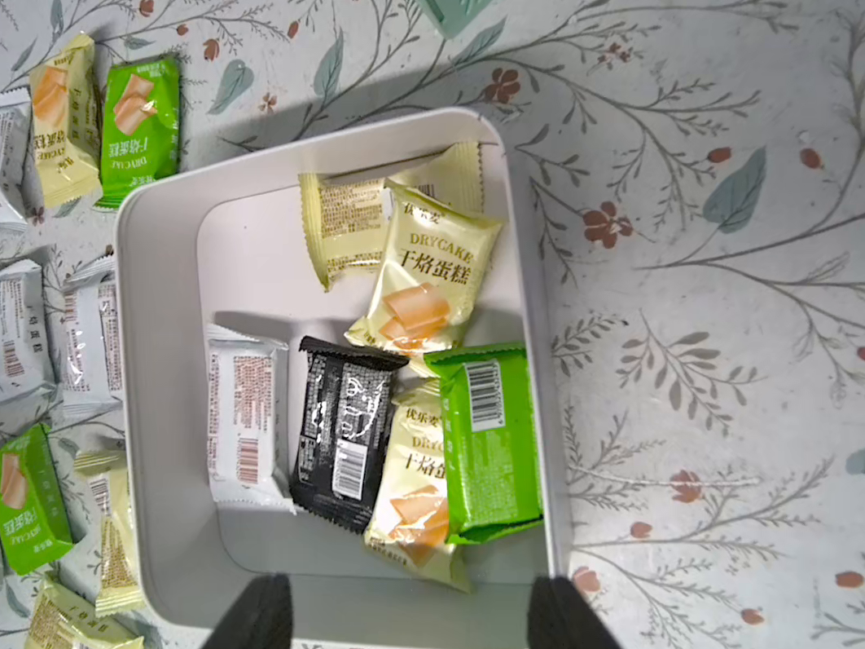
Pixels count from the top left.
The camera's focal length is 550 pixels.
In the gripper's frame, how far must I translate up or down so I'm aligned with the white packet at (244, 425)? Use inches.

3.6 in down

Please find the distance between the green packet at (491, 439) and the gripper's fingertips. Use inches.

5.0 in

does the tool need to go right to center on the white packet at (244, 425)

no

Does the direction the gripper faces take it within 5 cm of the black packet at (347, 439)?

no

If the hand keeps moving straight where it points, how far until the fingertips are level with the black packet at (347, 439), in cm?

13.6 cm

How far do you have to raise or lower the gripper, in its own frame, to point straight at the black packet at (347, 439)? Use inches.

3.3 in down

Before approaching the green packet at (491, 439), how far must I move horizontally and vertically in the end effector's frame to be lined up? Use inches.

1.1 in right, 2.3 in down

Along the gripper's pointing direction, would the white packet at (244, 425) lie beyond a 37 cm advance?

no

